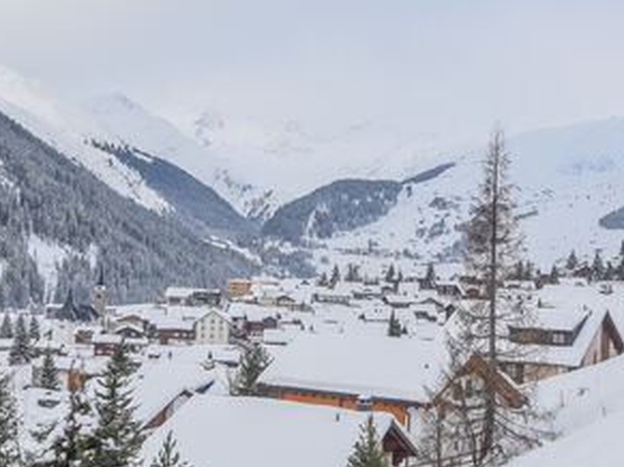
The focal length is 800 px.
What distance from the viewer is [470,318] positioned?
25647mm

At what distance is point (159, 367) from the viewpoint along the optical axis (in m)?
64.4

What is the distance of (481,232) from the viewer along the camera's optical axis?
1010 inches

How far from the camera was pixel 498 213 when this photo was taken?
2566 centimetres

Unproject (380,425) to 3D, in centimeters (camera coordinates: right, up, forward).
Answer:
(320, -890, 3699)

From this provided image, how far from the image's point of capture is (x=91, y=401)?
20.6m

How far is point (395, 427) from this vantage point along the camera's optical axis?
3831cm

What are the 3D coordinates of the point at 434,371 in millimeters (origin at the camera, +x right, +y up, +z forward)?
(7819, -8824, 50938)

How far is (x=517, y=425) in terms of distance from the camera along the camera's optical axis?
28368mm

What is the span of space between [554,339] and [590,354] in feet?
9.39

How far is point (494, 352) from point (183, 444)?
656 inches

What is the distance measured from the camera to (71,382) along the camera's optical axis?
22.5m

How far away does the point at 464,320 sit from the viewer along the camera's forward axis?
25.9 metres

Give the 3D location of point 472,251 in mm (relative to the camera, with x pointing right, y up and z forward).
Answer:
(5199, -595, 25868)

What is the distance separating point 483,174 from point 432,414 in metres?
12.3

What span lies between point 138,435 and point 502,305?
12046mm
